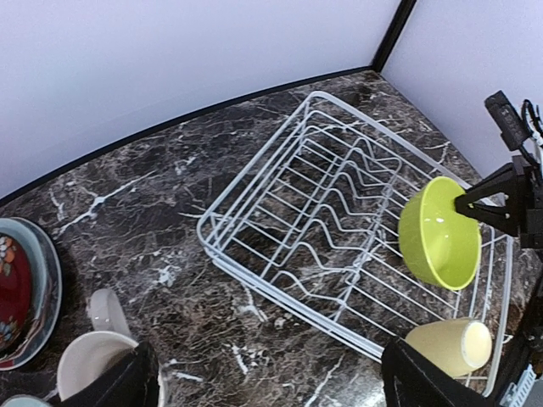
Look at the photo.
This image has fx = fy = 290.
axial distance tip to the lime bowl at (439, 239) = 18.6 cm
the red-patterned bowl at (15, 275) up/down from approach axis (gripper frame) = down by 9.9 cm
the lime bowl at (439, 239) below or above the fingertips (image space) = above
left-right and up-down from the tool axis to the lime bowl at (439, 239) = right by 19.5 cm, down by 6.6 cm
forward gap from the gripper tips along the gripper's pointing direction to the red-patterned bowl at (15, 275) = 13.8 cm
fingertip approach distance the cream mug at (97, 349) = 7.7 cm
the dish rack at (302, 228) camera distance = 43.0 cm
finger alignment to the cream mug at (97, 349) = left by 15.5 cm, down by 11.9 cm
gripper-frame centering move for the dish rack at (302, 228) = right by 5.2 cm, down by 11.9 cm
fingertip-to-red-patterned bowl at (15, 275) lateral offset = left by 31.0 cm
